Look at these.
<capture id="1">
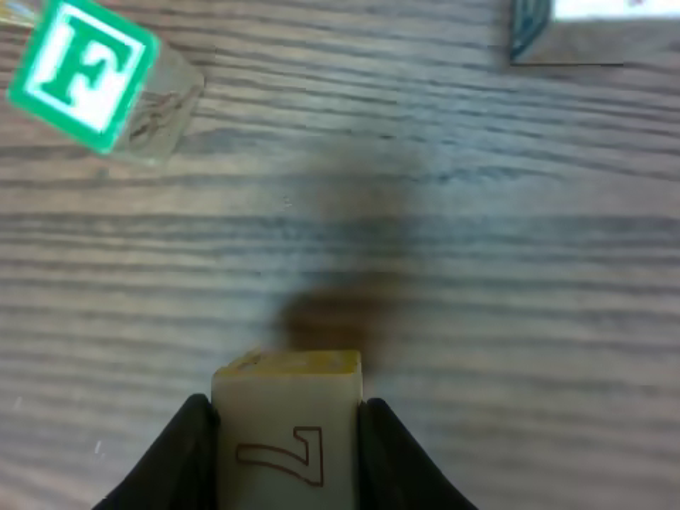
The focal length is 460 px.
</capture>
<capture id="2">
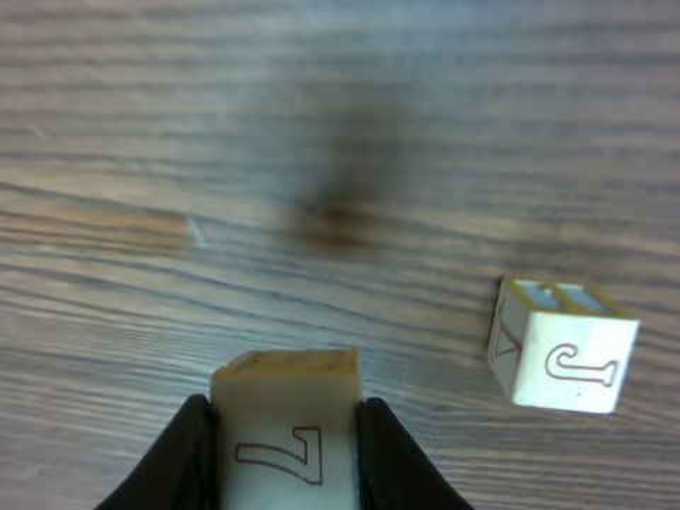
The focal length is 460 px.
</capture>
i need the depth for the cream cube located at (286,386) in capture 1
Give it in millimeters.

84 mm

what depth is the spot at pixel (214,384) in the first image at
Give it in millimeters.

86 mm

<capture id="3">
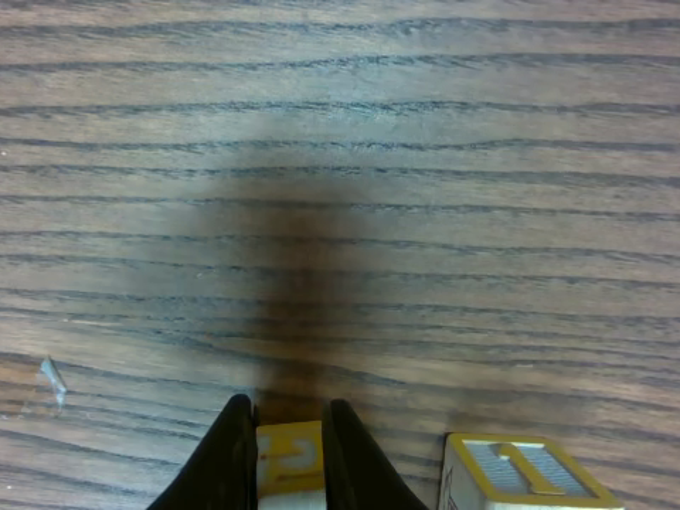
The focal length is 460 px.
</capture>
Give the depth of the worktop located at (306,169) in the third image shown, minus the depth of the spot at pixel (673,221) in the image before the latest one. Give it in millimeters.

-39 mm

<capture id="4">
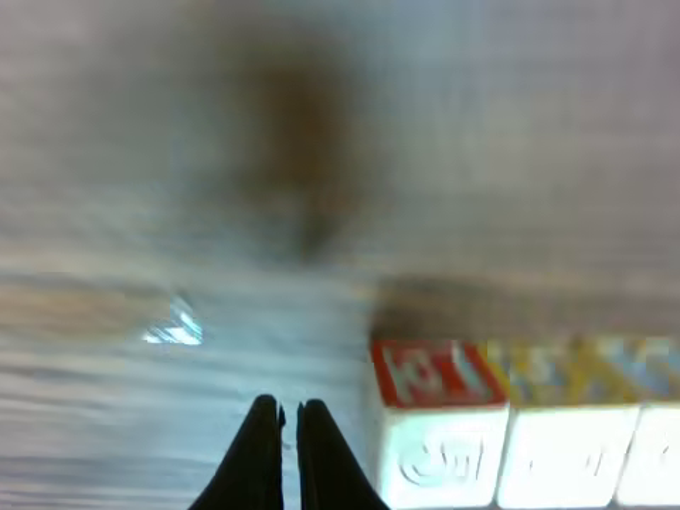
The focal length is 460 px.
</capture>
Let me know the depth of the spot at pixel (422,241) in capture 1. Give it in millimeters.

132 mm

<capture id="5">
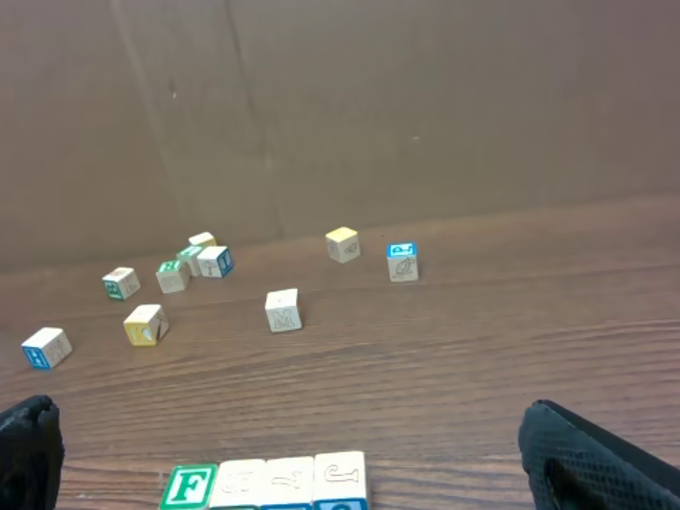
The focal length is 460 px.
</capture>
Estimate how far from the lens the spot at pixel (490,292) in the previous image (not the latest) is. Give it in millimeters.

125 mm

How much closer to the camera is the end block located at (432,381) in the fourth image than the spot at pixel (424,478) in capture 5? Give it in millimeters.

179 mm

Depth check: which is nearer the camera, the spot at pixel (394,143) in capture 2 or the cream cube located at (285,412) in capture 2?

the cream cube located at (285,412) in capture 2

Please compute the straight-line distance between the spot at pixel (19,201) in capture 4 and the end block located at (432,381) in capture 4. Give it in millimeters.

106 mm

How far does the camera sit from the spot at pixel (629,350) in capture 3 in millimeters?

130 mm

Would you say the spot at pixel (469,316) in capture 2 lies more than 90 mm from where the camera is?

yes

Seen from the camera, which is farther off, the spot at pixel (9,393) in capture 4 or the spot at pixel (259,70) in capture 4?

the spot at pixel (9,393) in capture 4

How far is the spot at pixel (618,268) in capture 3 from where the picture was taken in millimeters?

127 mm

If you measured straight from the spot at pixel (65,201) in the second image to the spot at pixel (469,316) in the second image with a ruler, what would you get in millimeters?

149 mm

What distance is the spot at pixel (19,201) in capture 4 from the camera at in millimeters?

104 mm

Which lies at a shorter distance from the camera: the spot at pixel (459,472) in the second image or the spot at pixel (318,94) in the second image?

the spot at pixel (318,94) in the second image

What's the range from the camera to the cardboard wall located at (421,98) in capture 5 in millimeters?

556 mm

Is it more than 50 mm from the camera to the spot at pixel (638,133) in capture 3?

yes

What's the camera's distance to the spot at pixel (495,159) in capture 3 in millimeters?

121 mm

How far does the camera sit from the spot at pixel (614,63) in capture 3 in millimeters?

122 mm

